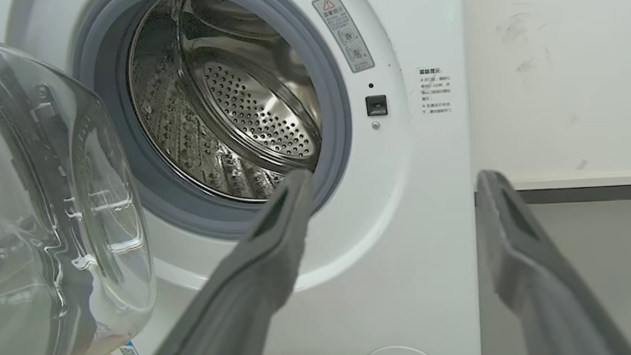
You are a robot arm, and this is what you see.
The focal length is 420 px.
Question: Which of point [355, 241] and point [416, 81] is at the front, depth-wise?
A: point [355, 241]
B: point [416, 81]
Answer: B

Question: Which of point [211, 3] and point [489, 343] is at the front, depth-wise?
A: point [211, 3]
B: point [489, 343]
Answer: B

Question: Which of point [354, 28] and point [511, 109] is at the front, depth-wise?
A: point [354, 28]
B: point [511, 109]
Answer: A

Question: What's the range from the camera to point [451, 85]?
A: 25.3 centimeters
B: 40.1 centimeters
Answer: B

